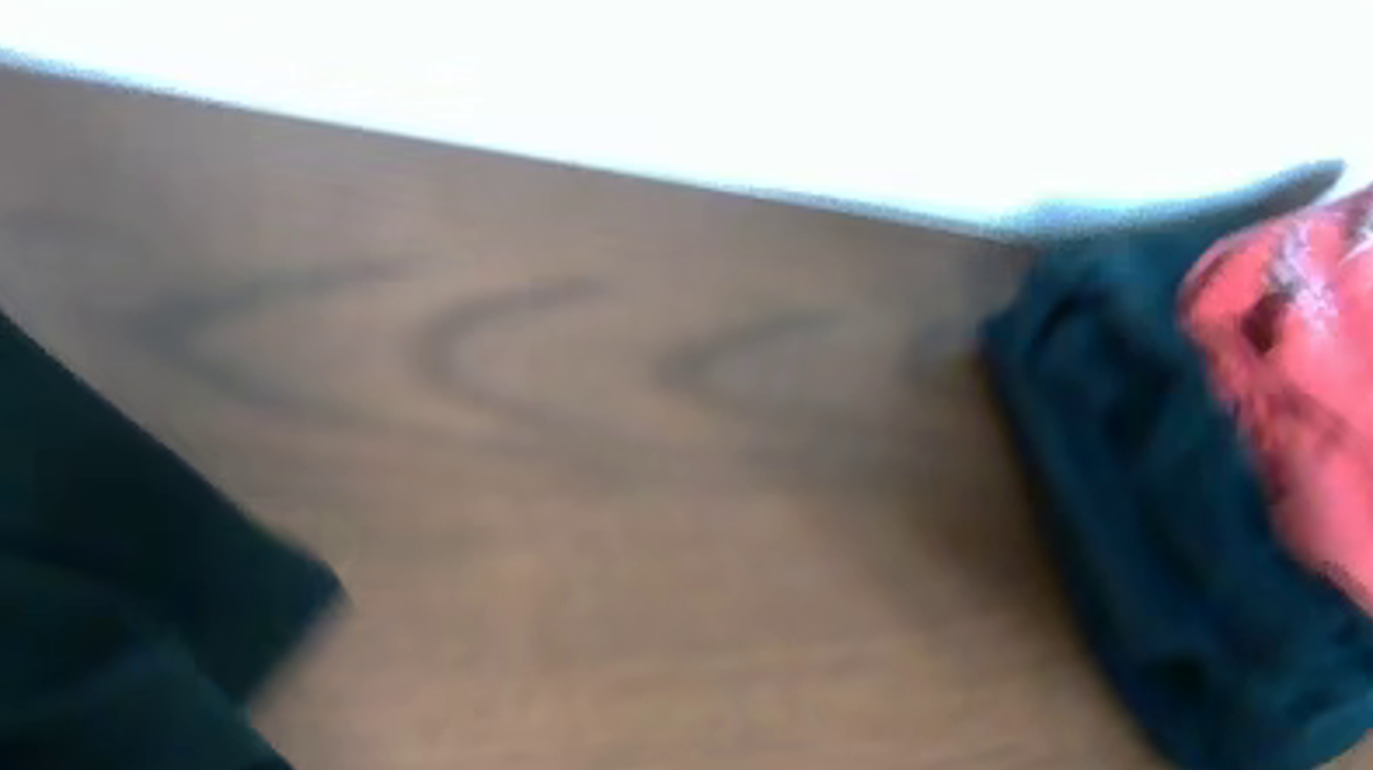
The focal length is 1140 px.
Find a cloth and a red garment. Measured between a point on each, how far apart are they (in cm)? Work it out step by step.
Cloth: pixel (1259, 674), depth ≈ 48.8 cm
Red garment: pixel (1343, 325), depth ≈ 52.5 cm
Offset across the image ≈ 16.6 cm
Depth offset = 52.5 - 48.8 = 3.7 cm
Straight-line distance = sqrt(offset across the image^2 + depth offset^2) = sqrt(16.6^2 + 3.7^2) = 17.0 cm
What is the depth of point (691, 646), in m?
0.423
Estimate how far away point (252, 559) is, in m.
0.351
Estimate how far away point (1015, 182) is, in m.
0.583
